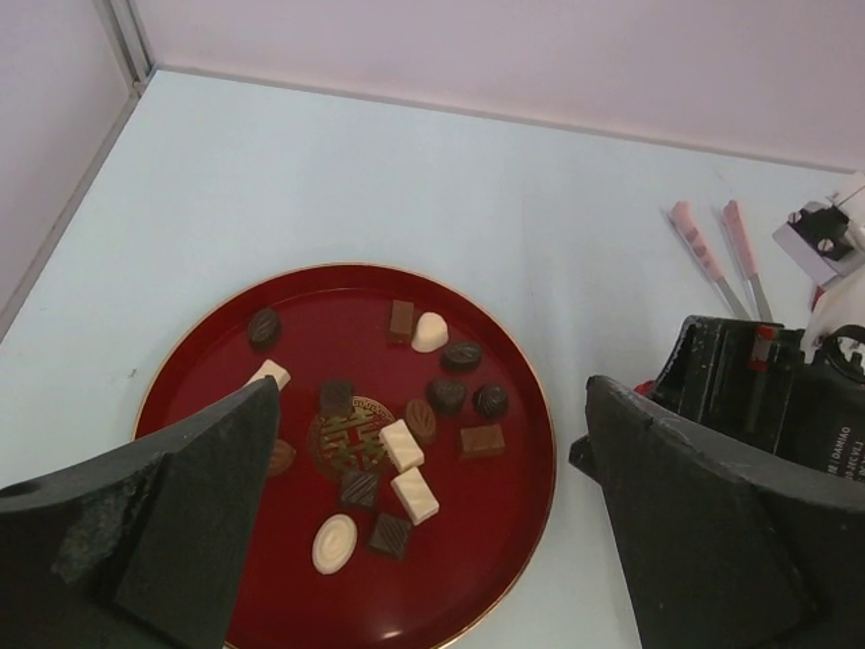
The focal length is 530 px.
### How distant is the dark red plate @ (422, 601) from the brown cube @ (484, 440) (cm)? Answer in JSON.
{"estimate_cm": 11.8}

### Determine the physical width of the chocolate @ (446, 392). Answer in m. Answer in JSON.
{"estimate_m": 0.030}

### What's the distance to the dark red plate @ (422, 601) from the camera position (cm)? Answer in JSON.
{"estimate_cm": 34.8}

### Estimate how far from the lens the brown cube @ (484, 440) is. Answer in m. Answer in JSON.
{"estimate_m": 0.397}

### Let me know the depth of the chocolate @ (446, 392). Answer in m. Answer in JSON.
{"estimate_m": 0.413}

